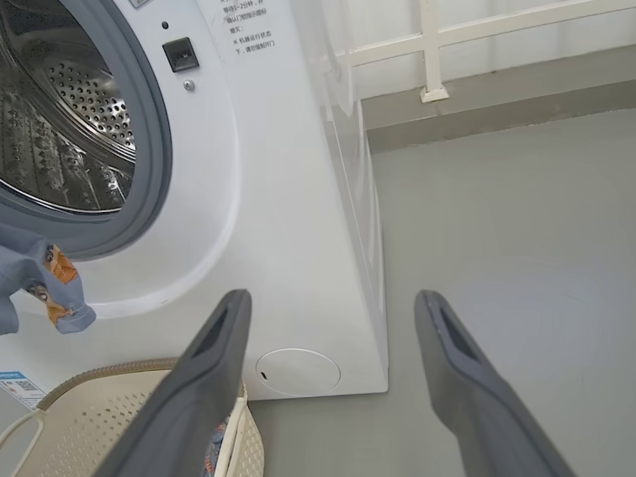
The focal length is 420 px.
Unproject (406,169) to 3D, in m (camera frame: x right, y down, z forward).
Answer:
(0.217, -0.164, 0.983)

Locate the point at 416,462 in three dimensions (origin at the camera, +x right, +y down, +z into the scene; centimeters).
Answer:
(11.3, 25.4, 46.4)

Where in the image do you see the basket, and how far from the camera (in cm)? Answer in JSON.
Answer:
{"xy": [60, 438], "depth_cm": 51.4}

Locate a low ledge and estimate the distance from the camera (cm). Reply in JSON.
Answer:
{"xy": [555, 70], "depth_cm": 107.8}

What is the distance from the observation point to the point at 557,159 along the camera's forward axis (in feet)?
2.81

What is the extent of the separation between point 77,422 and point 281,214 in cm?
41.9

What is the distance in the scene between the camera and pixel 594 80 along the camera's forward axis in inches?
39.06

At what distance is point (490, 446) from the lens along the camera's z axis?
0.06 metres

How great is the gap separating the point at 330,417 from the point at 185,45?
1.506 ft

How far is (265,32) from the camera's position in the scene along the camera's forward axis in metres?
0.28

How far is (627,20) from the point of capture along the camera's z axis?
3.493ft

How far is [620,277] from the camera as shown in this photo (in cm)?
58.6

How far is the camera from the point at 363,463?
480mm

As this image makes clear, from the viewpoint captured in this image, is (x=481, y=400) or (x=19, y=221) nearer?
(x=481, y=400)

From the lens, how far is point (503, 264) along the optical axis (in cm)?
66.9

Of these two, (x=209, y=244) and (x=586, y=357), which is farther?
(x=586, y=357)

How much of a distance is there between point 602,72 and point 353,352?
40.32 inches

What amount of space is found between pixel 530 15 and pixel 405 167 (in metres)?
0.51

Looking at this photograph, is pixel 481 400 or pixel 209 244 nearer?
pixel 481 400
